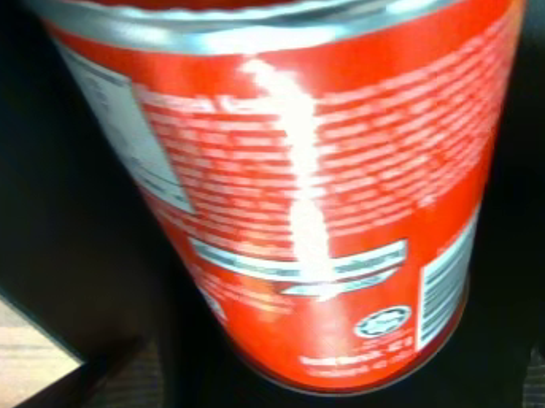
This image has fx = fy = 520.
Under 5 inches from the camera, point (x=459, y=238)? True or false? true
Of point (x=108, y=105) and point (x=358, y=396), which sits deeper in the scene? point (x=358, y=396)
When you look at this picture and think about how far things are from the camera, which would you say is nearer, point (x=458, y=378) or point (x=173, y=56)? point (x=173, y=56)
